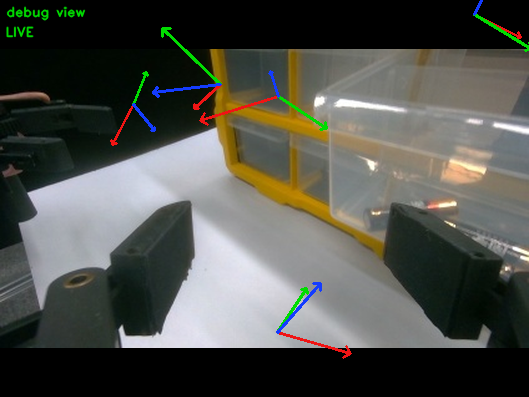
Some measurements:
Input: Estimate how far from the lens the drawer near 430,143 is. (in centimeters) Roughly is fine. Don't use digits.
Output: ten centimetres
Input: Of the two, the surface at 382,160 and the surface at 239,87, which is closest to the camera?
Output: the surface at 382,160
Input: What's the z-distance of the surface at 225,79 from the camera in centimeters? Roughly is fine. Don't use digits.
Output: thirty-six centimetres
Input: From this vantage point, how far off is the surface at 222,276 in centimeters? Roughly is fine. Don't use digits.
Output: twenty-eight centimetres
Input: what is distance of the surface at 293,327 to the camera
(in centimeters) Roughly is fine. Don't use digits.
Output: twenty-three centimetres
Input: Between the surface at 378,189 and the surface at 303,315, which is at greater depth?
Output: the surface at 303,315
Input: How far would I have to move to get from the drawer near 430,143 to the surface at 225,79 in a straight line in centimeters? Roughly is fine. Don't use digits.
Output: thirty-two centimetres
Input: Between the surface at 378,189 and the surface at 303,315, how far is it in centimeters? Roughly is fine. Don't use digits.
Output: fifteen centimetres
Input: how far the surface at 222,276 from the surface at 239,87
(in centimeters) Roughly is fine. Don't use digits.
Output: twenty-four centimetres
